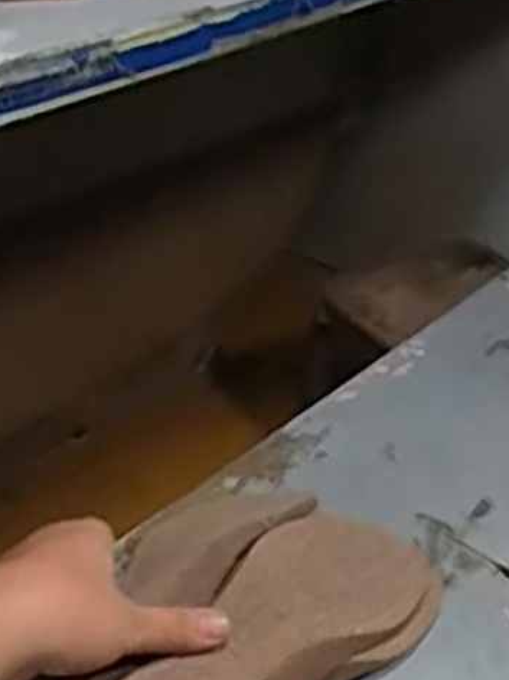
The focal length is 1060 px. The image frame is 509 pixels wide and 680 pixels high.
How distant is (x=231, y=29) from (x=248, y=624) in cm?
41.9

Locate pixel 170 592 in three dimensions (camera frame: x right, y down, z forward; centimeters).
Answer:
(-5.0, 15.2, 62.7)

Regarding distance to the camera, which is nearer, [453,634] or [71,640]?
[71,640]

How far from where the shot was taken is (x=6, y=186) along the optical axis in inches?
48.38

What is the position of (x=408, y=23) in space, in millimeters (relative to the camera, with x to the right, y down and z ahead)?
(236, -488, 1726)

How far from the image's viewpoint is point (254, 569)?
62.6cm

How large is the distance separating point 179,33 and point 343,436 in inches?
12.78

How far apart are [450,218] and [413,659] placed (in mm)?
1294

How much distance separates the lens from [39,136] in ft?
3.971

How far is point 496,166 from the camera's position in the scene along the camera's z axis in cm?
178.0

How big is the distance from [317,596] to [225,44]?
1.298 ft

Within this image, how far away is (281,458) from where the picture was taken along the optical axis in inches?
31.96

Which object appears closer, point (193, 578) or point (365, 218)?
point (193, 578)

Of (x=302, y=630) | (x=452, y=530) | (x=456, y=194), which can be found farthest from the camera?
(x=456, y=194)

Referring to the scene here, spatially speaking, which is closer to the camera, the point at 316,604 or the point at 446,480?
the point at 316,604

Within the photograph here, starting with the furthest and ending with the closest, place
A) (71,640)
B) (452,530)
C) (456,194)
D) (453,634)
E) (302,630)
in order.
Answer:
(456,194), (452,530), (453,634), (302,630), (71,640)

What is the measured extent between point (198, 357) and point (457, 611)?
1051 mm

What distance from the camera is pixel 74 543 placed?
1.785 ft

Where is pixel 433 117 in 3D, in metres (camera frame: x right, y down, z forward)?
(0.287, -0.359, 1.800)

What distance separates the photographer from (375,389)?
0.894m

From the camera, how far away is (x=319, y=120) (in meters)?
1.815

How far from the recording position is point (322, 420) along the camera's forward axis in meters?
0.852

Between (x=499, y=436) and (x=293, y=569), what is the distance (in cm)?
27.8
